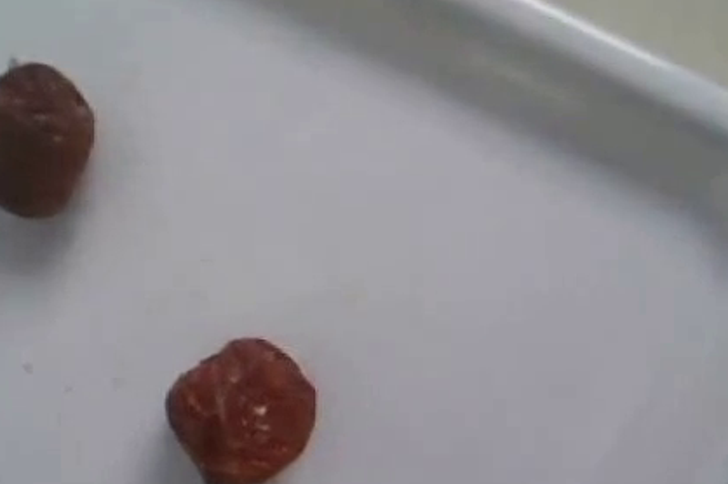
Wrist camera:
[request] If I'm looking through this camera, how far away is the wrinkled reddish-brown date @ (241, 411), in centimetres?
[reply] Approximately 14.7 cm.
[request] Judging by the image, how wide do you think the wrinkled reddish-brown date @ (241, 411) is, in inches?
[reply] Close to 1.0 in.
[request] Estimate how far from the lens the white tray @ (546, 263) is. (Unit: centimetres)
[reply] Maybe 16.1 cm.
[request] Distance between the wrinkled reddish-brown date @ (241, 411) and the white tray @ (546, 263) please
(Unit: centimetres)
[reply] Looks like 6.3 cm.
